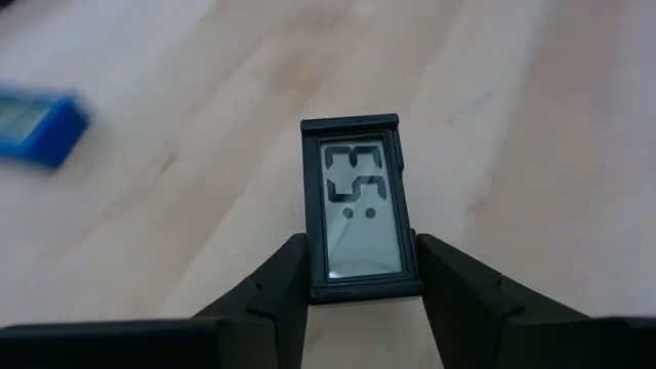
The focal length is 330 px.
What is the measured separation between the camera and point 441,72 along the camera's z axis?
0.610 feet

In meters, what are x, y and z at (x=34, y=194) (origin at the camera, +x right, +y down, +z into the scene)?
(-0.135, 0.003, 0.149)

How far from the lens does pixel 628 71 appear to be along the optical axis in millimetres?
186

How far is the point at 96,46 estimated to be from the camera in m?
0.196

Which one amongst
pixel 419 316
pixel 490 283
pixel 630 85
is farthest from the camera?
pixel 630 85

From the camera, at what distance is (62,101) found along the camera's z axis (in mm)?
153

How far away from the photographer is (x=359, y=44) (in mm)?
197

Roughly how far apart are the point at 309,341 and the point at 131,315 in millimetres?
68

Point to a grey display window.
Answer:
[358, 209]

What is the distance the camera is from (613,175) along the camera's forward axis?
0.154 metres

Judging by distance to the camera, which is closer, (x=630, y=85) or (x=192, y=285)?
(x=192, y=285)

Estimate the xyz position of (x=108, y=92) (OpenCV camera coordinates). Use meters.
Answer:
(-0.121, -0.052, 0.179)

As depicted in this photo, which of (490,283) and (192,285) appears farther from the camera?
(192,285)

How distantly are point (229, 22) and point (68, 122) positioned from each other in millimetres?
108

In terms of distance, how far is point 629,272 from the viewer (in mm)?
132

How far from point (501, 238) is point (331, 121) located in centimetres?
8.7

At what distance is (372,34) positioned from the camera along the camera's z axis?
0.202 metres

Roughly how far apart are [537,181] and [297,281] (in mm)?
129
